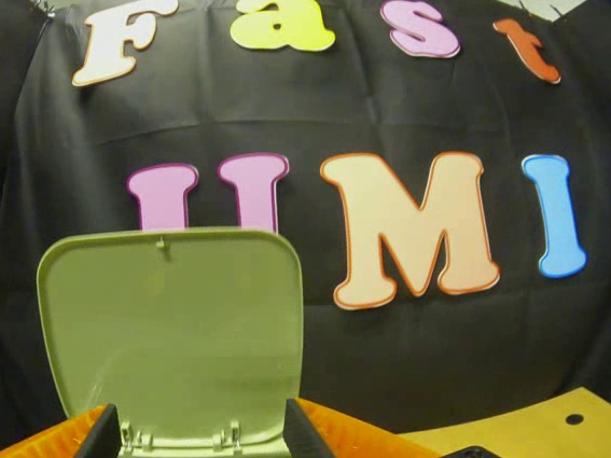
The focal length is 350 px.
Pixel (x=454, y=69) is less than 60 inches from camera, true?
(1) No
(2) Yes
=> (2) Yes
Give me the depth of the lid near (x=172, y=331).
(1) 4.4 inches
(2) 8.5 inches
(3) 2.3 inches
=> (2) 8.5 inches
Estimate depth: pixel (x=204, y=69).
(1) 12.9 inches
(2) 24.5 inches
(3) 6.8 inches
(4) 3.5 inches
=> (2) 24.5 inches
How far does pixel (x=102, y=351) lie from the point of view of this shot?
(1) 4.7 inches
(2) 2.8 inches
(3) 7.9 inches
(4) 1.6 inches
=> (3) 7.9 inches
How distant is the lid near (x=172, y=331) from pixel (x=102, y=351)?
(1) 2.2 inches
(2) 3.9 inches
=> (1) 2.2 inches
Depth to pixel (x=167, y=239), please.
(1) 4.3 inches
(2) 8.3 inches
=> (2) 8.3 inches
